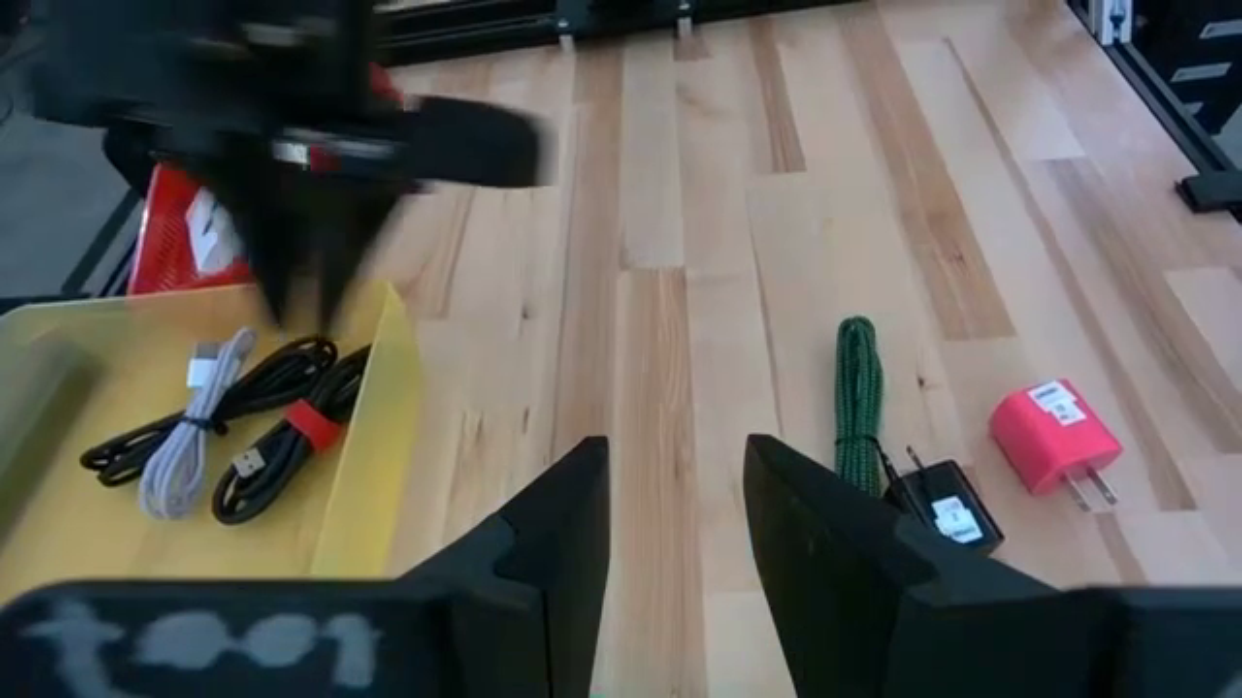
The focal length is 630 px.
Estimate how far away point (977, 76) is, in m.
0.47
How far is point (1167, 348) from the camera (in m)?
0.33
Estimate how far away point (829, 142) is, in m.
0.46
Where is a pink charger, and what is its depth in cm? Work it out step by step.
Location: (1054, 437)
Edges: (1023, 479), (1099, 419)
Apparent size = √((1099 - 1023)² + (479 - 419)²) = 97 px
Physical size ≈ 4.1 cm
Distance from the camera = focal length · physical size / apparent size = 630 · 4.1 / 97 = 26.6 cm
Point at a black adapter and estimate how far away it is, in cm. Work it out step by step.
Location: (934, 493)
Edges: (881, 458), (998, 528)
Apparent size = √((998 - 881)² + (528 - 458)²) = 136 px
Physical size ≈ 6.0 cm
Distance from the camera = focal length · physical size / apparent size = 630 · 6.0 / 136 = 27.8 cm
